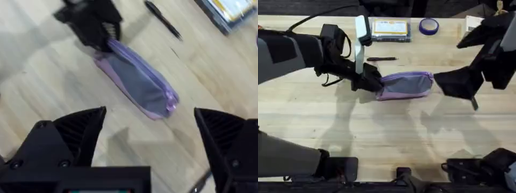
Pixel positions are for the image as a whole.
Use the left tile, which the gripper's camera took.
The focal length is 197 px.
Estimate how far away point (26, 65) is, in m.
0.455
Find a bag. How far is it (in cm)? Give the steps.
Position in the image: (134, 80)
Edge pixels: (110, 53), (171, 112)
Span in the image = √((171 − 110)² + (112 − 53)²) = 85 px
Actual span ≈ 17.9 cm
Distance from the camera = focal length × actual span ÷ span in the image = 197 × 17.9 ÷ 85 = 41.5 cm
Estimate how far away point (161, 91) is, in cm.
38.4
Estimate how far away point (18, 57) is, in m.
0.457
